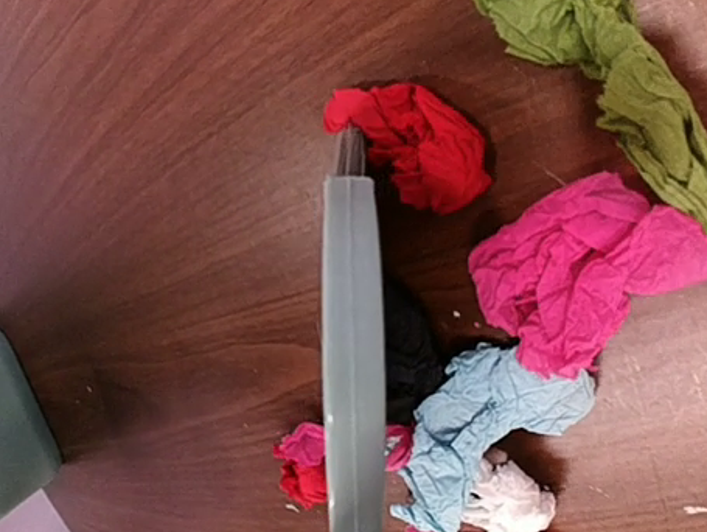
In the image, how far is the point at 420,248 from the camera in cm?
17.2

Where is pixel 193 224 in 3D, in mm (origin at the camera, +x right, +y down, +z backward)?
(-71, -19, -227)

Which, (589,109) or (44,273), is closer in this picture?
(589,109)

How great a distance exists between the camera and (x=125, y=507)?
0.412 metres

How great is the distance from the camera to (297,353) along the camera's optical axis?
0.218 meters

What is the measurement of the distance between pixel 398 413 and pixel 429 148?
9.0 centimetres

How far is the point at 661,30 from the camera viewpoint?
0.111 metres

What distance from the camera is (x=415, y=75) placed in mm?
152

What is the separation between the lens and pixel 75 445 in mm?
423

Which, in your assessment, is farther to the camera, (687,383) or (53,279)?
(53,279)

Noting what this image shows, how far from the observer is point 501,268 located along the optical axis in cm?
14.7

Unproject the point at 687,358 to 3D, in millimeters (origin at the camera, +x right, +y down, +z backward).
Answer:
(99, 26, -134)

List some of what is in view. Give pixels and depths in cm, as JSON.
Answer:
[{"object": "table", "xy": [157, 128], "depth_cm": 22.0}, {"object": "brush", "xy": [353, 361], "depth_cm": 8.1}, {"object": "paper scraps", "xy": [575, 274], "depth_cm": 13.6}]

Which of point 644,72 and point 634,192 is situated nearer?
point 644,72

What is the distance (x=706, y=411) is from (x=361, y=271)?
12.5 centimetres

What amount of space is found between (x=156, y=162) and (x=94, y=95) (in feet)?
0.195

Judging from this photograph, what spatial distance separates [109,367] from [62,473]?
0.931 feet

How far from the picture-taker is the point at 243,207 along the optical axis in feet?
0.680
